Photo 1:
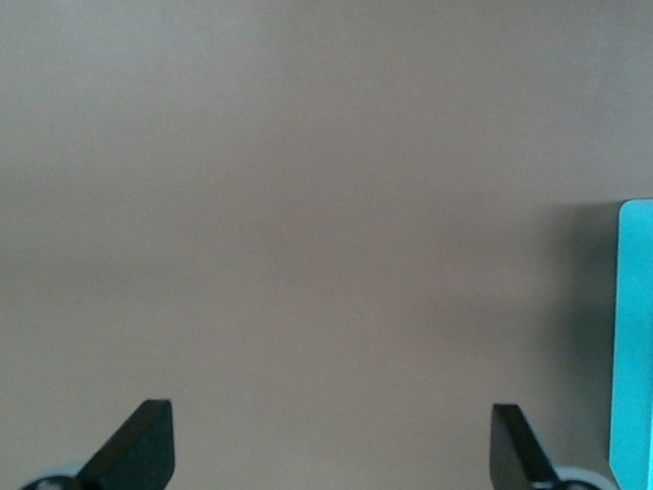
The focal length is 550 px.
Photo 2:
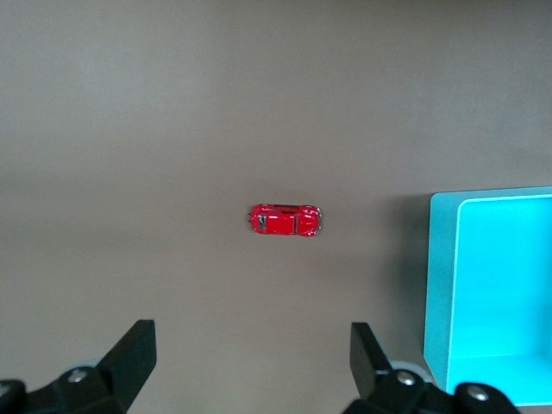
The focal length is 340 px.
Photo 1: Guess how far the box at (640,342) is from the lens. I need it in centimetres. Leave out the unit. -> 48.3
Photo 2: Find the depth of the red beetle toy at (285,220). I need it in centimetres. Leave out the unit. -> 50.4
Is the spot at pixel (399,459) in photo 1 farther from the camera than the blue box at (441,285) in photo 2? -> yes
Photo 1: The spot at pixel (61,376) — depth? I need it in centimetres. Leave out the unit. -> 60.3
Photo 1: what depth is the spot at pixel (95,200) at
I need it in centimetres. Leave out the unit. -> 55.1
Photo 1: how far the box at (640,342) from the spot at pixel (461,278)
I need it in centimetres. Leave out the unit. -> 17.5
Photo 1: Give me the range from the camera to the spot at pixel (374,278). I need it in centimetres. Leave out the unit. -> 54.8
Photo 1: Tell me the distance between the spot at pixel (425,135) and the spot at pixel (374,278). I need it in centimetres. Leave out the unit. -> 15.1
